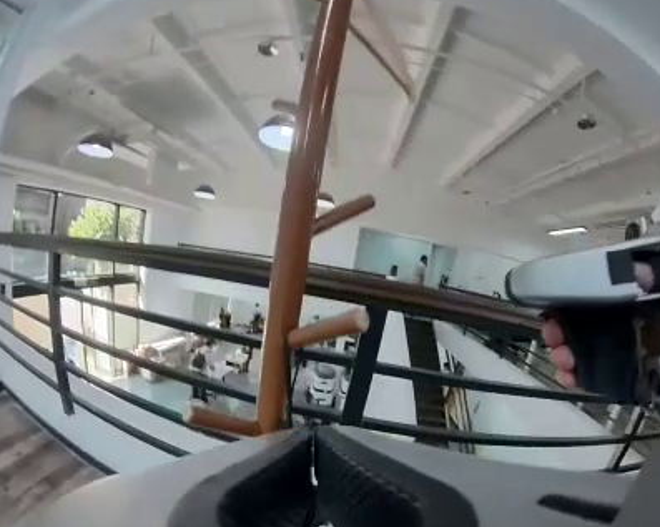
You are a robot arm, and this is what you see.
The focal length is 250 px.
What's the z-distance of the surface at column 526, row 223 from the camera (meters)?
5.515 meters, roughly.
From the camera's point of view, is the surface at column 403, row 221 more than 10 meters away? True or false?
false
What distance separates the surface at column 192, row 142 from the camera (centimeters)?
Somewhere near 452.7 centimeters.
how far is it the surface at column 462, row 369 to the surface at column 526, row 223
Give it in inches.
It comes to 156.7 inches.
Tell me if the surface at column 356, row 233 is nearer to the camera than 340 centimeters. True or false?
false
